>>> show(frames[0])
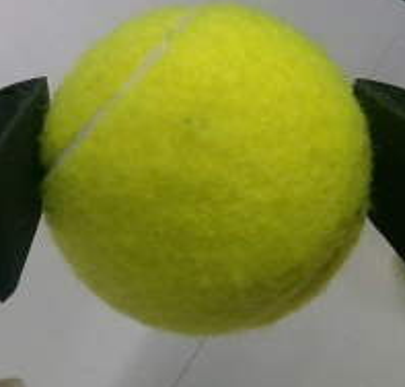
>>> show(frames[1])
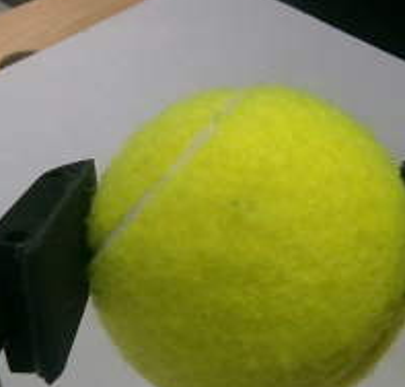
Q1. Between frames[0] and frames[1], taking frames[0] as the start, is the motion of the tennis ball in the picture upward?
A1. No.

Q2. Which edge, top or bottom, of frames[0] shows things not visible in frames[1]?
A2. Bottom.

